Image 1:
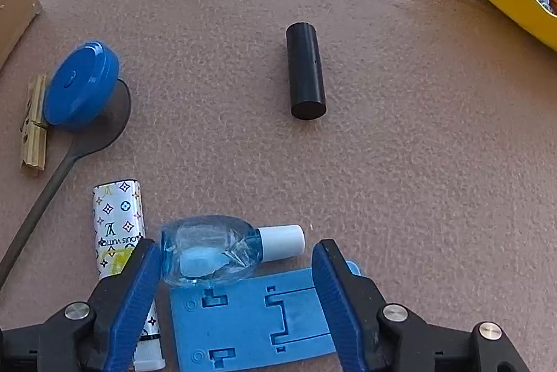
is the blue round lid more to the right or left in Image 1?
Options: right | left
left

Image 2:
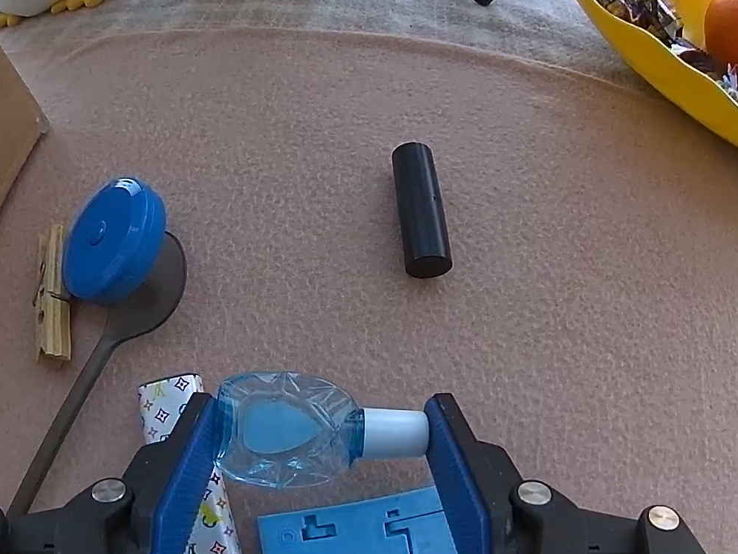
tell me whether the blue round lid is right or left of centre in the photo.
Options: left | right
left

